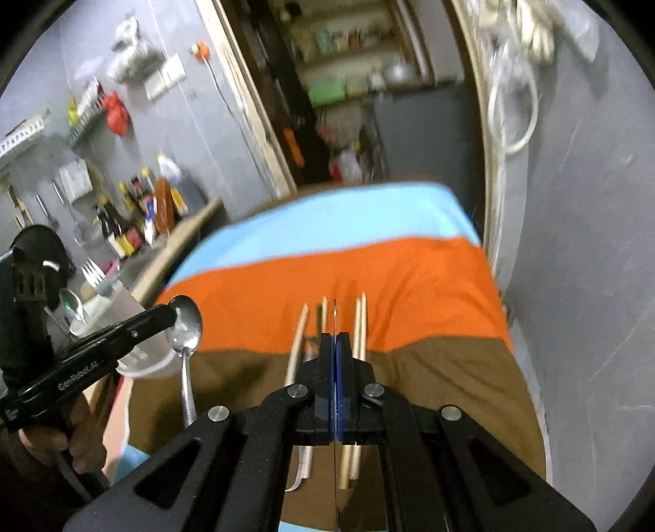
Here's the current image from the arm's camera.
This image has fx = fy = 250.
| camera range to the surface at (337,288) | 11.3 in |
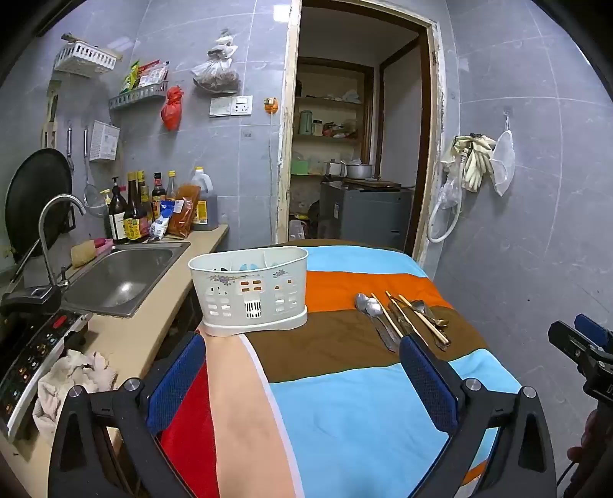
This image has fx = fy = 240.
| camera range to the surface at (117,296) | 25.4 in |
